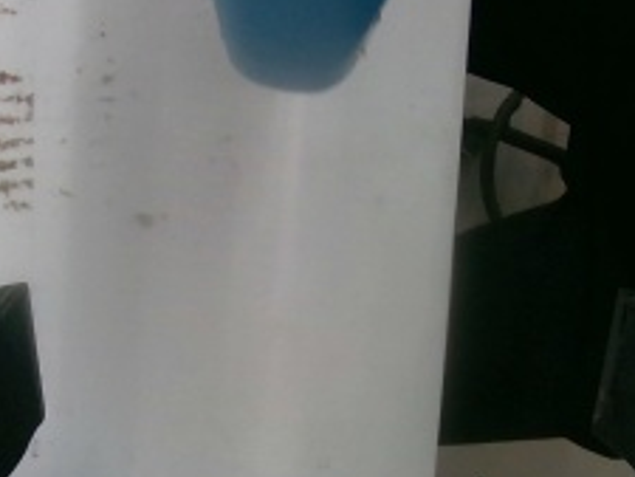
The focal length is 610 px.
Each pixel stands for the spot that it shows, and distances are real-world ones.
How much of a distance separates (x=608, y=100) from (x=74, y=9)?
369 millimetres

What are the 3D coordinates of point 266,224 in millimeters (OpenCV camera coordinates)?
(-28, -7, 323)

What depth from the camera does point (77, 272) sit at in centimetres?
31.5

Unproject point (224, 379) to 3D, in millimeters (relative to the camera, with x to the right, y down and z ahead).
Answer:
(-51, 76, 324)

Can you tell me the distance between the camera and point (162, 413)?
1.059ft

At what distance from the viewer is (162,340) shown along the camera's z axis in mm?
321

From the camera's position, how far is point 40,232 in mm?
312

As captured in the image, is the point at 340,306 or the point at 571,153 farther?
the point at 571,153

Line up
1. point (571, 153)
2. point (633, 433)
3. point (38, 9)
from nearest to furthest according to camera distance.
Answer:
1. point (633, 433)
2. point (38, 9)
3. point (571, 153)

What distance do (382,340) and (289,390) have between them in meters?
0.06

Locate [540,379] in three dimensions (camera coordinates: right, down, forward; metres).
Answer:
(0.159, 0.103, 0.456)

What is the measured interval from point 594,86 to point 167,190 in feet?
1.08

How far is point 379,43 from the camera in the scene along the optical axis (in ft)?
1.06

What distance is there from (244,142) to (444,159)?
10.5 centimetres

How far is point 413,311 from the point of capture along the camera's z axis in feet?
1.09

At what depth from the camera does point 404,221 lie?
32.9cm

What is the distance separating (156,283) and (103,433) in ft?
0.29

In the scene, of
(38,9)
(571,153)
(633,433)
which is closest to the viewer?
(633,433)

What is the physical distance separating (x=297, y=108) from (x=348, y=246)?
7.7 centimetres

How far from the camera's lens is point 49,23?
1.008ft

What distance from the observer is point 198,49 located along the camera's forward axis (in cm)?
31.5

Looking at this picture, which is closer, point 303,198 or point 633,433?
point 633,433

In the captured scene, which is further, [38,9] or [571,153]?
[571,153]
